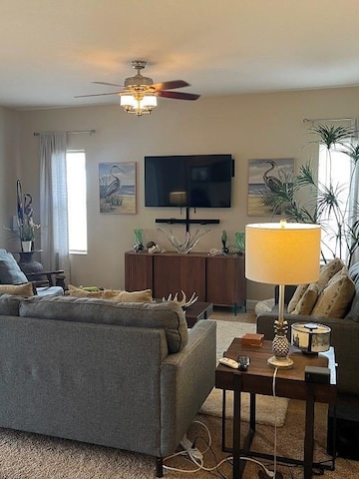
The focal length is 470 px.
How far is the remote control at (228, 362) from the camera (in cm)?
235.0
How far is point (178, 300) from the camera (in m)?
4.188
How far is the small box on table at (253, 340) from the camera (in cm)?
261.9
